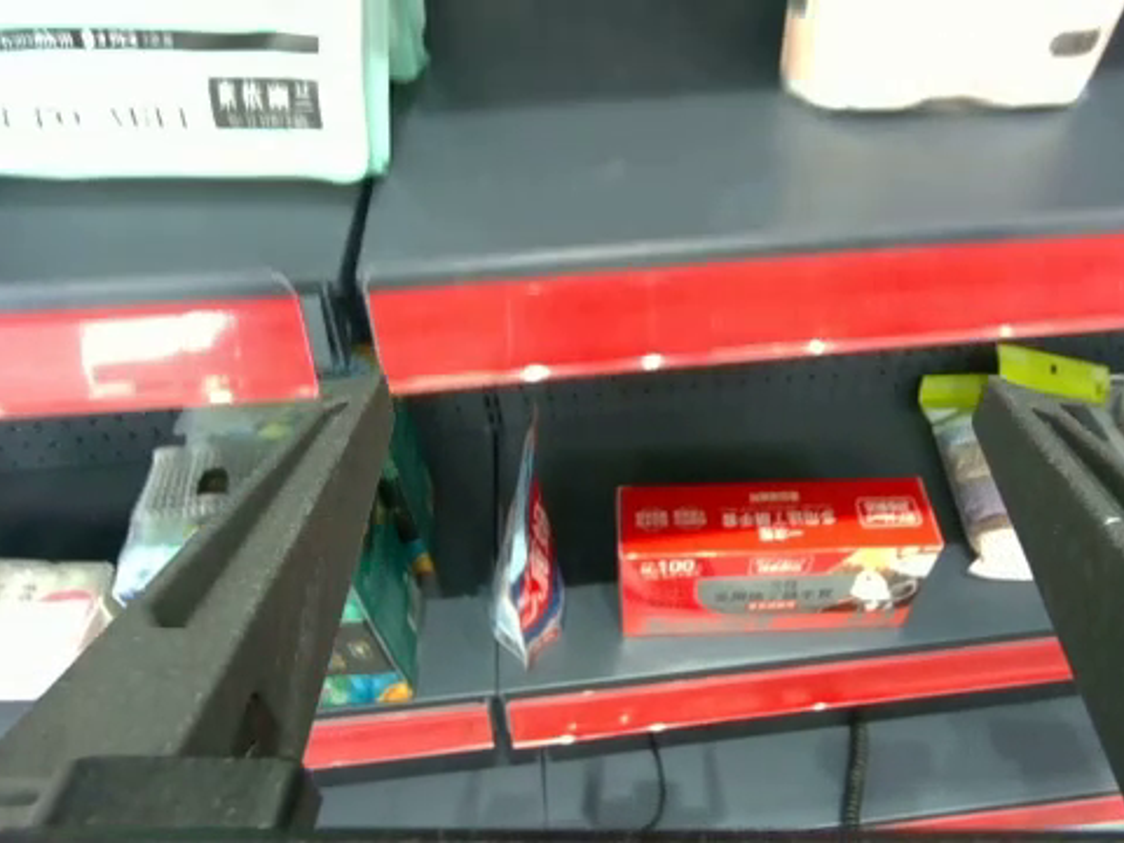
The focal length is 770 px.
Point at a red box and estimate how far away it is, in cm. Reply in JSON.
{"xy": [773, 560], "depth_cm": 56.7}
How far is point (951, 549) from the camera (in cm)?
69.4
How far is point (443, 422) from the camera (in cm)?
76.6
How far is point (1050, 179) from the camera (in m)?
0.34
